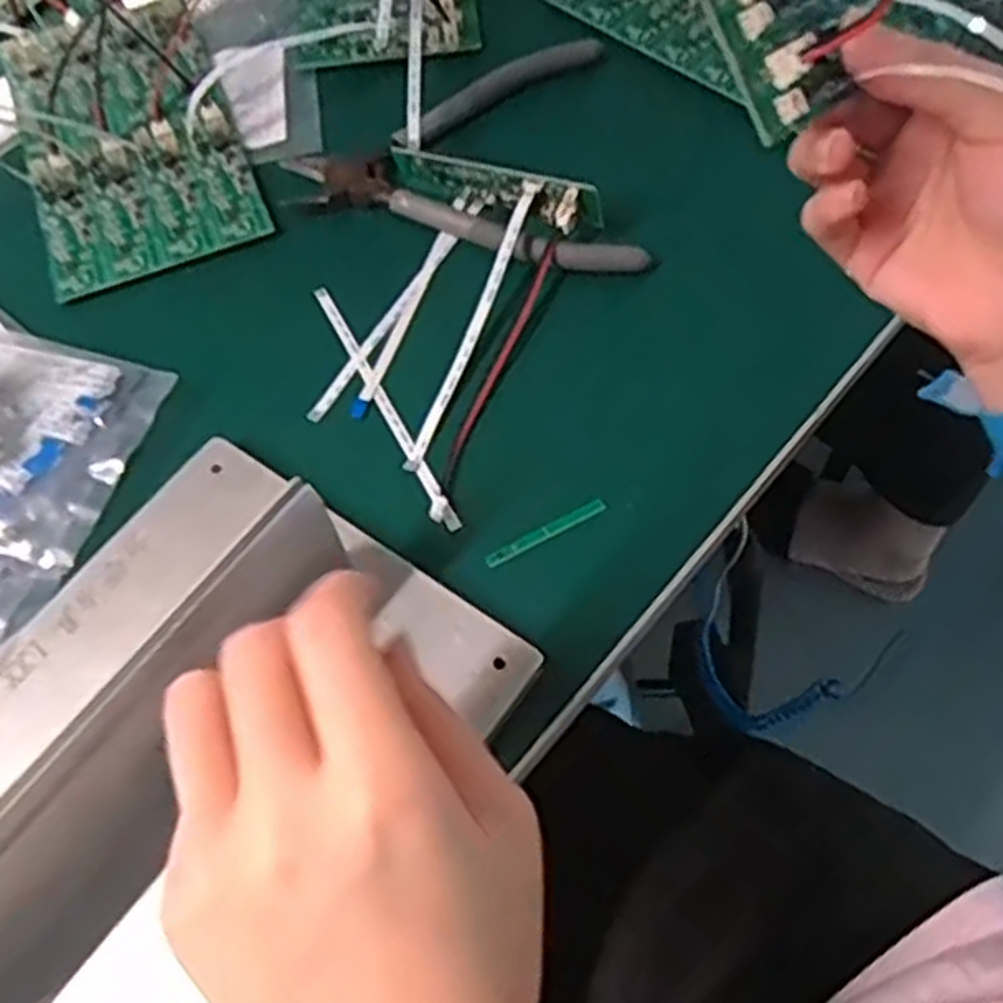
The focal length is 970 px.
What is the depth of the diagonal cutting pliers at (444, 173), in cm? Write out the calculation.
Opposite edges: (283, 161), (653, 264)
Actual size parallel to the image plane ≈ 16.1 cm
Size in the image = √((653 - 283)² + (264 - 161)²) = 384 px
Depth = focal length × actual size / size in the image = 970 × 16.1 / 384 = 40.7 cm
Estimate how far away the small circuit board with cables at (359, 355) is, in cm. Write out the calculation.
Opposite edges: (456, 197), (454, 532)
Actual size parallel to the image plane ≈ 12.2 cm
Size in the image = √((456 - 454)² + (532 - 197)²) = 335 px
Depth = focal length × actual size / size in the image = 970 × 12.2 / 335 = 35.3 cm
